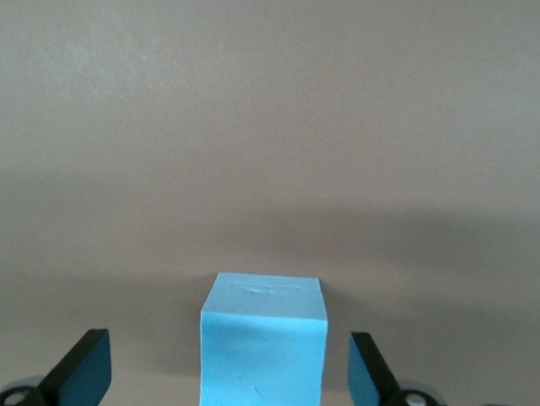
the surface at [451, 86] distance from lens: 23 cm.
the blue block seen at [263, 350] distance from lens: 20 cm.
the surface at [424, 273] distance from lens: 25 cm.
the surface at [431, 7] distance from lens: 23 cm.
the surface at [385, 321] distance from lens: 26 cm.
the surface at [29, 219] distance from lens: 25 cm.
